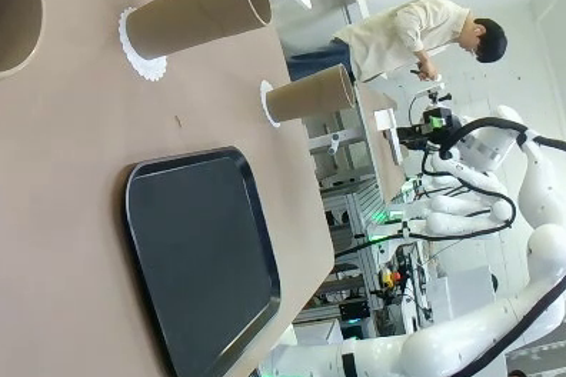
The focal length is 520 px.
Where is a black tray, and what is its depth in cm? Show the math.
Location: (199, 240)
Opposite edges: (177, 157), (232, 365)
Size in the image = sqrt((232 - 177)**2 + (365 - 157)**2) = 215 px
True size ~ 26.4 cm
Distance from the camera = focal length * true size / size in the image = 520 * 26.4 / 215 = 63.9 cm
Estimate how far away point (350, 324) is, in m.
2.801
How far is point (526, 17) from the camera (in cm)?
444.2
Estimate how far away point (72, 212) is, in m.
0.437
